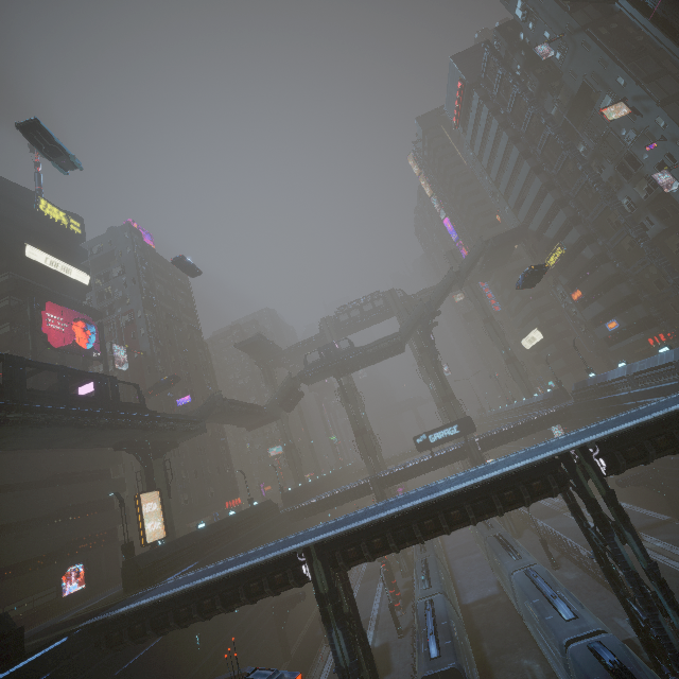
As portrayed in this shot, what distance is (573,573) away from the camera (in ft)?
95.4

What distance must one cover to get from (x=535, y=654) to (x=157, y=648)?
2498 cm

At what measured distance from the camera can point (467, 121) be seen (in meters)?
58.4

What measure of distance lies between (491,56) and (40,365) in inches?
2618

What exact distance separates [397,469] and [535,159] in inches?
1822

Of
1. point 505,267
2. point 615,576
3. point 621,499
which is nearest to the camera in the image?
point 615,576

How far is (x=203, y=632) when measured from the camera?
2511 centimetres

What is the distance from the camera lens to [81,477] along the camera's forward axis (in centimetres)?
3359

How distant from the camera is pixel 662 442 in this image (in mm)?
15305

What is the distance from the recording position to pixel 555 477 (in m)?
15.8

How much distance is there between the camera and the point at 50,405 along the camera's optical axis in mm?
21375

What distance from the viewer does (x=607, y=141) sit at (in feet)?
123

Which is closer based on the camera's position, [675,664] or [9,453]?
[675,664]

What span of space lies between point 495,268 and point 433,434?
38.5 meters

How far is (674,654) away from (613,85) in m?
45.7

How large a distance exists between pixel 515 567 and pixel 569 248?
130 ft

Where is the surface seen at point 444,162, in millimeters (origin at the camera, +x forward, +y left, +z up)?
(79312, -24413, 41267)

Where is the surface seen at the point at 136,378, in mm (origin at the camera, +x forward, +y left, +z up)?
(47469, 28407, -5414)

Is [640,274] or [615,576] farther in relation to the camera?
[640,274]

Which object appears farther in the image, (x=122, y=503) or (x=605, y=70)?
(x=605, y=70)

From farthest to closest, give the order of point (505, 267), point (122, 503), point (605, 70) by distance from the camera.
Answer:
point (505, 267), point (605, 70), point (122, 503)

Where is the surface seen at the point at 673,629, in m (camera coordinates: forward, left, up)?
(18.52, -18.20, -15.83)

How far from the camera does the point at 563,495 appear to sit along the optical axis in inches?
709
